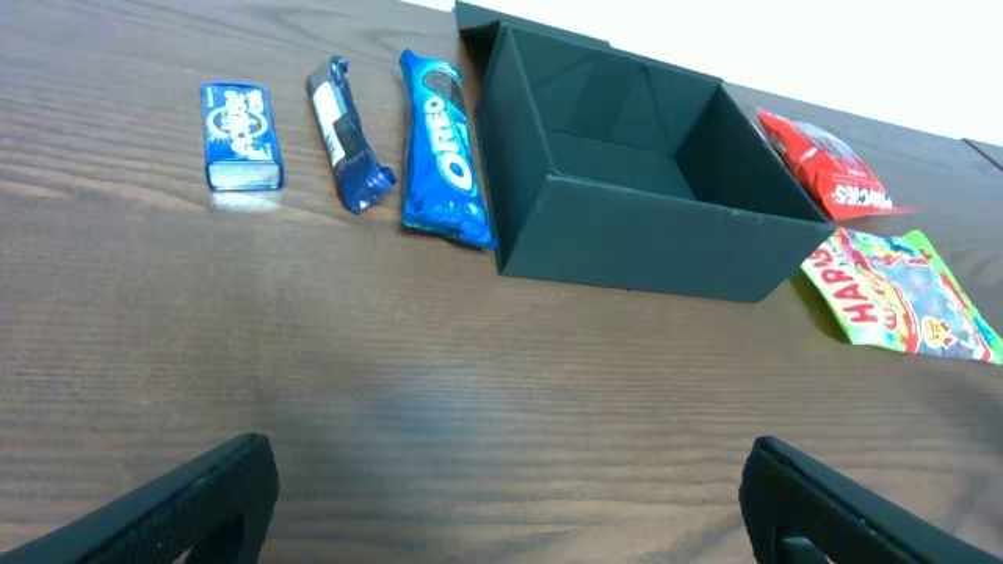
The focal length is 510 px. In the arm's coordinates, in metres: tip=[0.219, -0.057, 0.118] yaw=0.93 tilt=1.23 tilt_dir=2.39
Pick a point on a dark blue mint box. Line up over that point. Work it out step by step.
Dark blue mint box: pixel (242, 141)
Spot straight below the gripper: below the picture
Offset right in the picture ~ -0.125 m
Offset up in the picture ~ 0.215 m
Picture right, in the arm's axes = (cos(yaw), sin(yaw)) = (cos(0.93), sin(0.93)) = (0.598, 0.802)
Picture up, in the arm's axes = (-sin(yaw), cos(yaw)) = (-0.802, 0.598)
Move = offset right * picture right + offset up * picture up = -0.125 * (0.598, 0.802) + 0.215 * (-0.802, 0.598) = (-0.247, 0.028) m
Goal = tip + move = (0.219, -0.057) + (-0.247, 0.028) = (-0.028, -0.029) m
Length of the move = sqrt((-0.247)**2 + 0.028**2) = 0.249 m
Already lined up (within 0.02 m)? 0.249 >= 0.02, so no
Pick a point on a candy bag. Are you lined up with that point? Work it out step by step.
Candy bag: pixel (903, 310)
Spot straight below the gripper: below the picture
Offset right in the picture ~ 0.359 m
Offset up in the picture ~ 0.216 m
Picture right, in the arm's axes = (cos(yaw), sin(yaw)) = (cos(0.93), sin(0.93)) = (0.598, 0.802)
Picture up, in the arm's axes = (-sin(yaw), cos(yaw)) = (-0.802, 0.598)
Move = offset right * picture right + offset up * picture up = 0.359 * (0.598, 0.802) + 0.216 * (-0.802, 0.598) = (0.041, 0.417) m
Goal = tip + move = (0.219, -0.057) + (0.041, 0.417) = (0.260, 0.360) m
Length of the move = sqrt(0.041**2 + 0.417**2) = 0.419 m
Lined up (within 0.02 m)? 0.419 >= 0.02, so no
